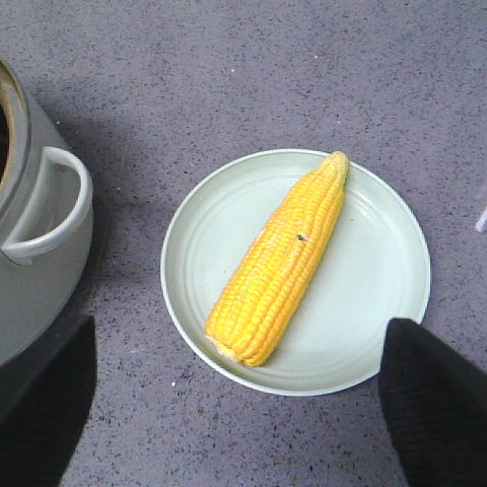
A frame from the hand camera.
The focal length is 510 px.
<question>For someone facing the lens head-on, which arm, left or right, would have to reach across their body to touch the plate at [372, 274]?</question>
<answer>Right</answer>
<question>Which side of centre, left or right, is the only one the plate at [372, 274] is absent from?</question>
<answer>Left</answer>
